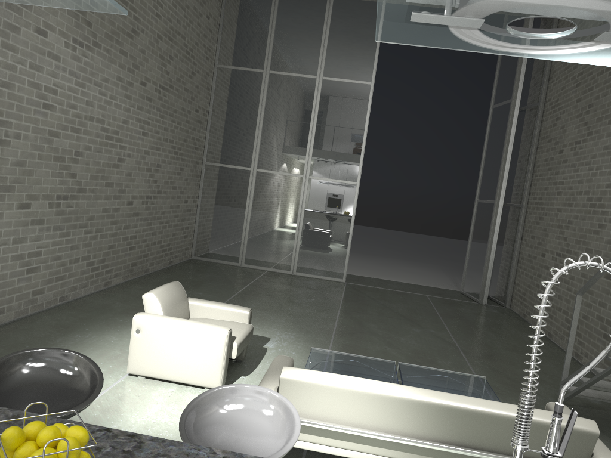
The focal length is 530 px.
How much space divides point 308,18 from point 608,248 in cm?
693

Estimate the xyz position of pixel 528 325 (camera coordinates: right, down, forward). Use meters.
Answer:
(3.77, 1.63, 8.95)

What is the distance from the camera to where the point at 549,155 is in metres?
9.37

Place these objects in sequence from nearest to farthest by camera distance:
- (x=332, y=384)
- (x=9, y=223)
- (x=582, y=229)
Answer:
(x=332, y=384)
(x=9, y=223)
(x=582, y=229)

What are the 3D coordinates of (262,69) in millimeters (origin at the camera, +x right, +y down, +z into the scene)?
(-856, -3203, 10619)

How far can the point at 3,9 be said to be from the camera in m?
4.71

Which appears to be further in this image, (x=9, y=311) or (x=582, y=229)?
(x=582, y=229)

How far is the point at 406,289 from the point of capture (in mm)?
10891

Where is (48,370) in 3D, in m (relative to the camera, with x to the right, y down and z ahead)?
(-1.11, 0.61, 2.28)

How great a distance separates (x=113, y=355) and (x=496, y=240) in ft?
25.4

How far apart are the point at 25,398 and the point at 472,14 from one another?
2.14 meters

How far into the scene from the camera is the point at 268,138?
10686 millimetres

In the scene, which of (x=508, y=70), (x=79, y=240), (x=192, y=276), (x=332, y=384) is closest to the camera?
(x=332, y=384)

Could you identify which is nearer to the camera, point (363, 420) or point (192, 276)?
point (363, 420)

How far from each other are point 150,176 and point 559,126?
6.90 m

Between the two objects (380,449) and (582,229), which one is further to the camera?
(582,229)

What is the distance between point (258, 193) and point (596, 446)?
332 inches

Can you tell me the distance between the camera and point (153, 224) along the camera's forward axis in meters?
8.78

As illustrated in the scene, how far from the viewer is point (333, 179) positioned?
10586mm

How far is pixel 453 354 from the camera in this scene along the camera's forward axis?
652cm

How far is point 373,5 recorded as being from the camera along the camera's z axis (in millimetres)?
10292

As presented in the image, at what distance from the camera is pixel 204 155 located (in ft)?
35.6

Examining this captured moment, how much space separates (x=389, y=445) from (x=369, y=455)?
142 mm
